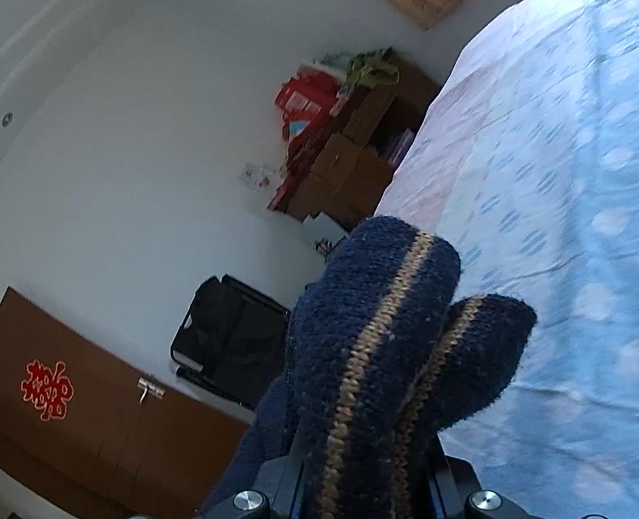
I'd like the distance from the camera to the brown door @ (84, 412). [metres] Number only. 1.73
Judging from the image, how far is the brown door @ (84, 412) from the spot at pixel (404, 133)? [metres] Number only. 2.43
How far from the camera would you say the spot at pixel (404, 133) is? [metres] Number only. 2.04
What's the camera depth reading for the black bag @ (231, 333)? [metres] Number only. 1.96
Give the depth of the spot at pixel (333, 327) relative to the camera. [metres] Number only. 0.09
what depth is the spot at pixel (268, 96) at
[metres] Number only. 2.38
